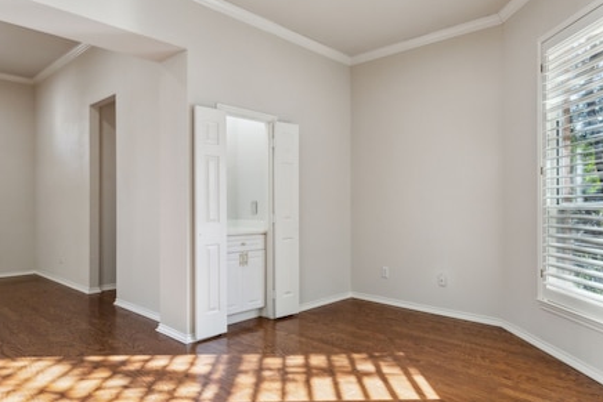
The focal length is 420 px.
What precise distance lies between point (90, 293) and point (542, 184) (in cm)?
544

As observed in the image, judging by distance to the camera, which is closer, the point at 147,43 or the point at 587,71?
the point at 587,71

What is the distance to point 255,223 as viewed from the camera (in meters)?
4.84

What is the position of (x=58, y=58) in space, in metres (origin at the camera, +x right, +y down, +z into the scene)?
(-3.47, -2.03, 6.05)

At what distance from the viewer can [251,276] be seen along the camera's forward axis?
14.3 ft

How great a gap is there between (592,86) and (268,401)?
2994mm

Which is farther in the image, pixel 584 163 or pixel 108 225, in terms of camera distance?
pixel 108 225

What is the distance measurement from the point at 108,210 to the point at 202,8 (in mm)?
3283

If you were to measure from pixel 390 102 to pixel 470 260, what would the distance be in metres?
2.03

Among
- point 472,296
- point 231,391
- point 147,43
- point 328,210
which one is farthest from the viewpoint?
point 328,210

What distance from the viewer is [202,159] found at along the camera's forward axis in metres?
3.72

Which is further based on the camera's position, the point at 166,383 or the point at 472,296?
the point at 472,296

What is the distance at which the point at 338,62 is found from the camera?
5.25 metres

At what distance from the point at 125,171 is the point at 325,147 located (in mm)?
2410

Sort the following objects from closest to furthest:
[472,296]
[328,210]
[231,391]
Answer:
[231,391] → [472,296] → [328,210]

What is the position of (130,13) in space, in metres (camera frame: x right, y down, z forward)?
(-1.33, -1.47, 3.30)

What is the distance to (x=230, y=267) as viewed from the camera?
4.16m

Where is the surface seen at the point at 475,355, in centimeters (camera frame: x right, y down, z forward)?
(139, 124, 328)

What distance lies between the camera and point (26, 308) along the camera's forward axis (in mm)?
4795

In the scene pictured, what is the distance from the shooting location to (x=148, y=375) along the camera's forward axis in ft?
9.75

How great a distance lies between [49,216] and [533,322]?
6.78 m

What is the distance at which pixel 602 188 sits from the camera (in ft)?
9.00

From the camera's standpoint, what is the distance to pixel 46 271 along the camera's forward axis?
674 centimetres
